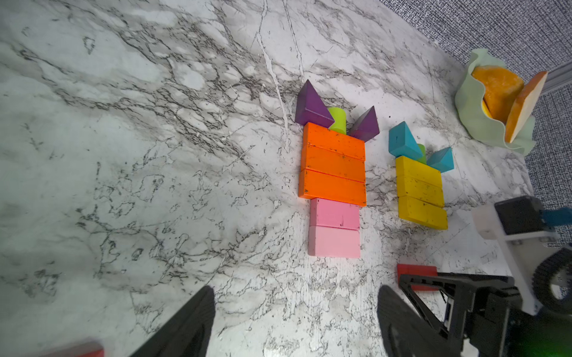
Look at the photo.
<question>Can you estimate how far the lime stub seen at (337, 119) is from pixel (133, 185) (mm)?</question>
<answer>227</answer>
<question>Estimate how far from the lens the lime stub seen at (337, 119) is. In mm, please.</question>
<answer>260</answer>
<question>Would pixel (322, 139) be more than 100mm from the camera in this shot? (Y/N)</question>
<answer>Y</answer>
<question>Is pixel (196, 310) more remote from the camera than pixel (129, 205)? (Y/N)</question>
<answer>N</answer>
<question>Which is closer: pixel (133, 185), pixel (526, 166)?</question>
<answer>pixel (133, 185)</answer>
